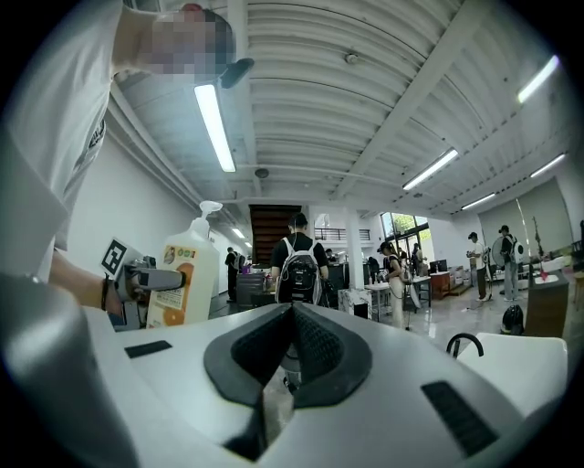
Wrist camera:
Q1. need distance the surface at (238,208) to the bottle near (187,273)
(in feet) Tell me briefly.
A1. Straight line: 11.2 ft.

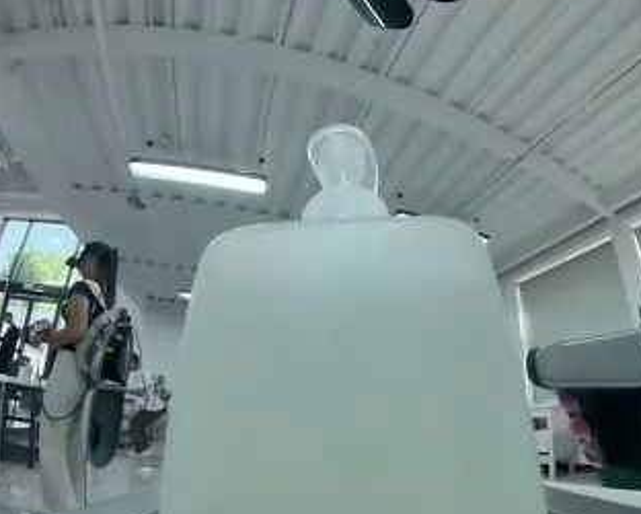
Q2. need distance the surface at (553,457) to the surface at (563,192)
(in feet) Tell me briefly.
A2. Straight line: 9.4 ft.

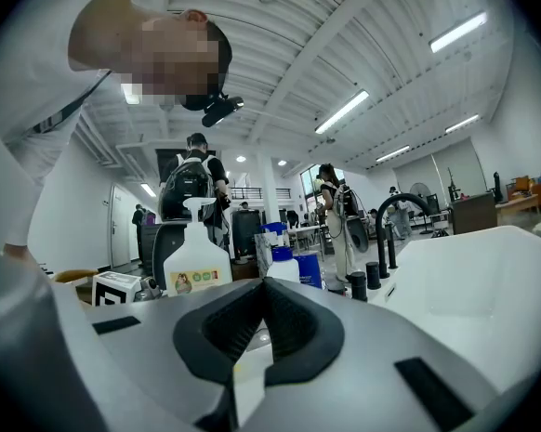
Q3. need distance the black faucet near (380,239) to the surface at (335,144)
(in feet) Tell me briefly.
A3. Straight line: 13.1 ft.

